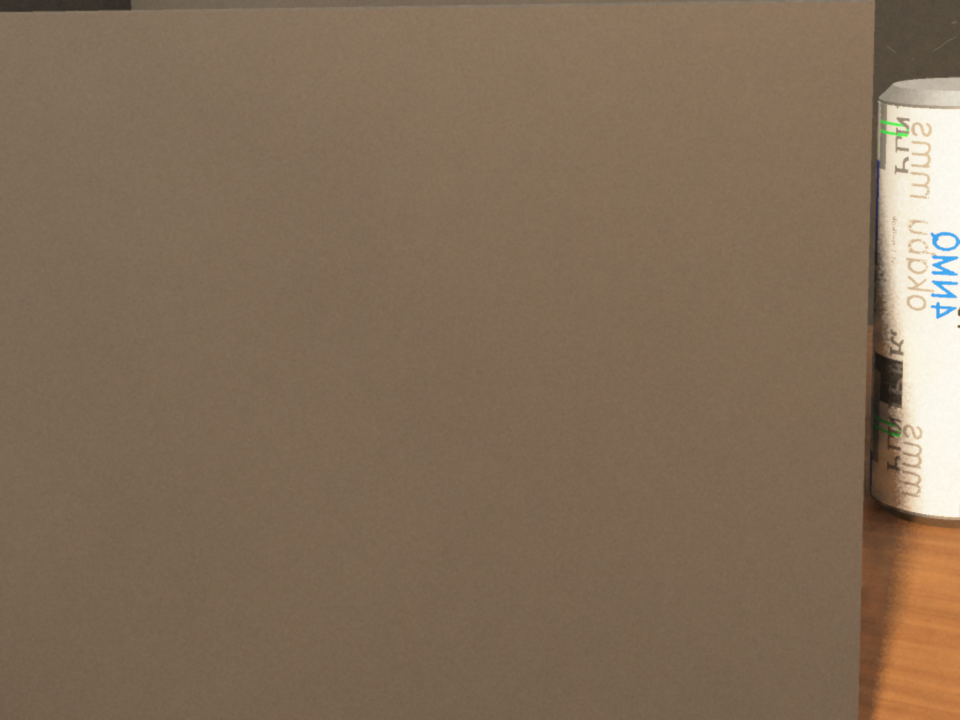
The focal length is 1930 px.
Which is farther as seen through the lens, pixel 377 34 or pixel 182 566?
pixel 182 566

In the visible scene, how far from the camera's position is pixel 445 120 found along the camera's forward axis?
39.3 centimetres

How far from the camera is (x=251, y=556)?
0.42 metres

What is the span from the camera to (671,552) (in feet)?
1.33

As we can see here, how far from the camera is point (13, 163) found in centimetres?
41.0

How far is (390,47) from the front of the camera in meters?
0.39

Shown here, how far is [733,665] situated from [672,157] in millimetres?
109

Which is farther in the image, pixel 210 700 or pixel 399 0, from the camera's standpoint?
pixel 399 0

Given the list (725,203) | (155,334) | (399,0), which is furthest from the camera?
(399,0)

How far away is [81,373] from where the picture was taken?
16.49 inches

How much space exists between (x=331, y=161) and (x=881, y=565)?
24.2cm

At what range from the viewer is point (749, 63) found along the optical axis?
380 millimetres

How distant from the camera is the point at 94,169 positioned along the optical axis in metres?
0.41

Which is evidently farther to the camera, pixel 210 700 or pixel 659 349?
pixel 210 700

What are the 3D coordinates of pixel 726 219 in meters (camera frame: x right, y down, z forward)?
(0.050, -0.028, 0.388)

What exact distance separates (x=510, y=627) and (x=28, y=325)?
0.405 ft

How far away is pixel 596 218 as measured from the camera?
0.39m

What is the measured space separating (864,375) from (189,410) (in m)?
0.14

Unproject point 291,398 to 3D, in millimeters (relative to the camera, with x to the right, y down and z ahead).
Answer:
(-40, 8, 412)

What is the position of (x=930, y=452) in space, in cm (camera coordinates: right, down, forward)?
(13.7, 2.8, 58.6)

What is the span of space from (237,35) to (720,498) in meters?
0.14

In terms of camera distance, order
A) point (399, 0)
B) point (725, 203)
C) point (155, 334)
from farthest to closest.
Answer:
point (399, 0), point (155, 334), point (725, 203)

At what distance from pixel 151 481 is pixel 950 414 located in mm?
267
